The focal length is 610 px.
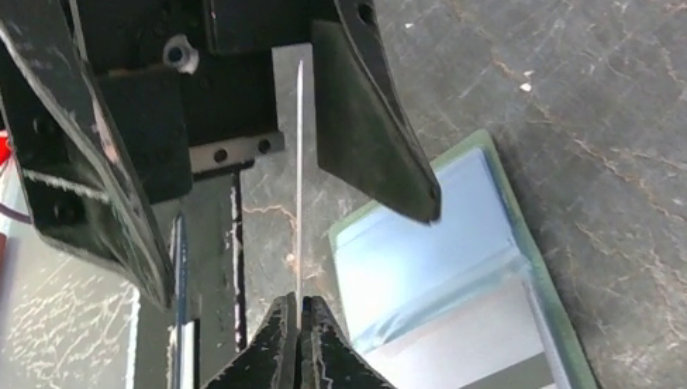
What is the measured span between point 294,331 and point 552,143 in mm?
203

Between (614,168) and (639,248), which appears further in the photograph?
(614,168)

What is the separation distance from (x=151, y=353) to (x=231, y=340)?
9.0cm

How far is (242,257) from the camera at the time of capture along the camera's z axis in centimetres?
41.0

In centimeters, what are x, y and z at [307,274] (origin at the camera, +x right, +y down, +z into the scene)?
(-2.2, 4.7, 35.6)

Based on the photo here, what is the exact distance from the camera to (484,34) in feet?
1.121

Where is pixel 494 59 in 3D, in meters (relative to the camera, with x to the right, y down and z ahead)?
(0.078, -0.069, 0.328)

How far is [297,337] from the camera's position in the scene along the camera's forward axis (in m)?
0.111

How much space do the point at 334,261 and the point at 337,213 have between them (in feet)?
0.101

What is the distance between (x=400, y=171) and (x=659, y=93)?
0.123m

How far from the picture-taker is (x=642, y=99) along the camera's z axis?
0.860 ft

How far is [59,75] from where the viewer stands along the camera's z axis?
170 mm

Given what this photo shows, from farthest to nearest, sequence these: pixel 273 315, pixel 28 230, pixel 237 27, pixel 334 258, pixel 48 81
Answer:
pixel 28 230 > pixel 334 258 > pixel 237 27 > pixel 48 81 > pixel 273 315

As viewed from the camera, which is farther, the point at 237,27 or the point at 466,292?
the point at 466,292

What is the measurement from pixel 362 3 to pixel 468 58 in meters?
0.128

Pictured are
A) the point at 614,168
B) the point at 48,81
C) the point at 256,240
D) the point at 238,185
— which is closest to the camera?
the point at 48,81

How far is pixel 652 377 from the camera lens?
0.698ft

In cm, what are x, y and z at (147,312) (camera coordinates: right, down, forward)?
(-15.2, 9.1, 45.7)

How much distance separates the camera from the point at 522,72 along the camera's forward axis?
0.311 meters

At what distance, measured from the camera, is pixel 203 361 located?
38.9 centimetres

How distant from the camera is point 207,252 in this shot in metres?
0.437

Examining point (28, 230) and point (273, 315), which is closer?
point (273, 315)

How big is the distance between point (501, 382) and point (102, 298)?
1.306ft
